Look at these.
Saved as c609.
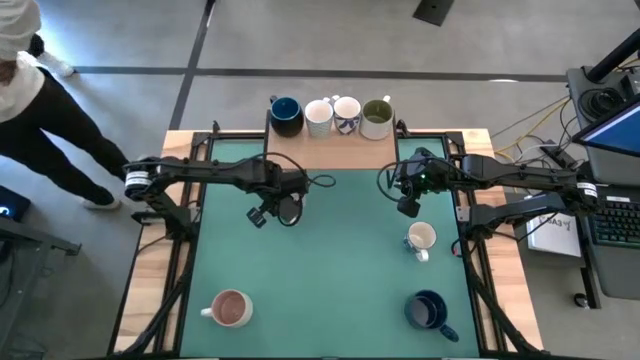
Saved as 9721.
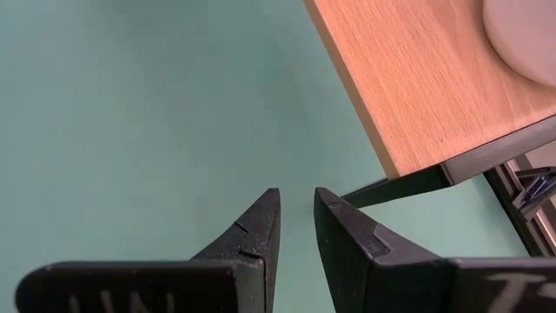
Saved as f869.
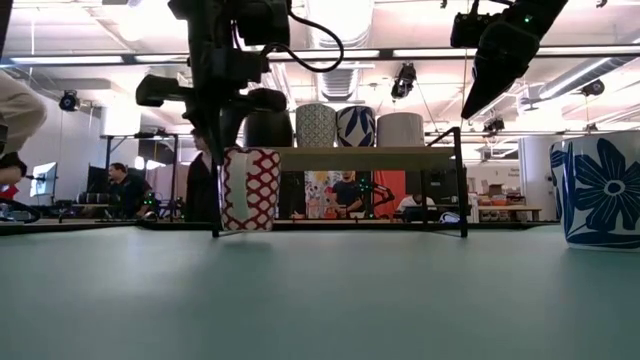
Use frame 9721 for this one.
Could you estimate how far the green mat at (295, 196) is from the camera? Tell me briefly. Estimated at 0.300 metres.
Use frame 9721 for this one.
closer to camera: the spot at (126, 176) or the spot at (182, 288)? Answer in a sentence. The spot at (182, 288) is nearer the lens.
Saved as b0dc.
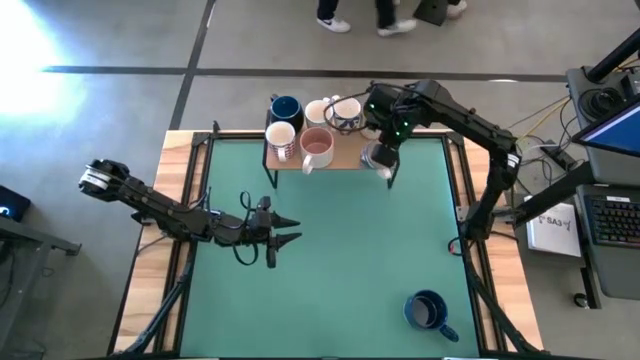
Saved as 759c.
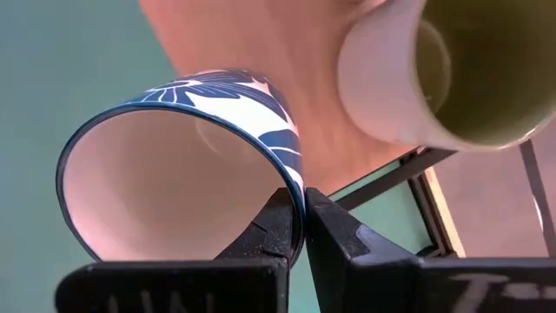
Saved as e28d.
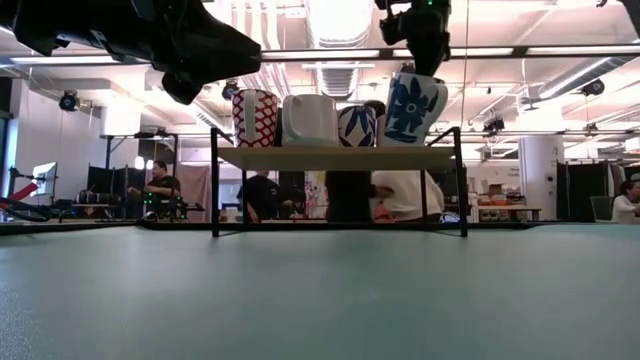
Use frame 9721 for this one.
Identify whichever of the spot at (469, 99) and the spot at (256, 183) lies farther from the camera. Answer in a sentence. I think the spot at (256, 183).
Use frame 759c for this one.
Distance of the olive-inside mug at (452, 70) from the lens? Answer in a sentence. It's about 0.218 metres away.
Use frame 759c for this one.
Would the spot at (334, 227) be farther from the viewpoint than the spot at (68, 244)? No
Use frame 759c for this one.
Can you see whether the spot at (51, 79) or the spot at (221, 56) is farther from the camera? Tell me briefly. Farther: the spot at (51, 79)
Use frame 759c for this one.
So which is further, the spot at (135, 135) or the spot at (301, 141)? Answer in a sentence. The spot at (301, 141) is deeper.
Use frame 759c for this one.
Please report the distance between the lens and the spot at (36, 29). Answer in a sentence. The depth is 0.307 metres.
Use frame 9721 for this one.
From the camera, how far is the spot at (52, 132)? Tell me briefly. Estimated at 0.277 metres.
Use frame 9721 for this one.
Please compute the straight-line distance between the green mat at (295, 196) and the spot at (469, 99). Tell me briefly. Approximately 0.178 metres.
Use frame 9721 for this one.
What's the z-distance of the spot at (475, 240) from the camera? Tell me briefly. Close to 0.320 metres.
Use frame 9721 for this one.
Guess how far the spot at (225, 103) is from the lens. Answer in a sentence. That's 0.313 metres.
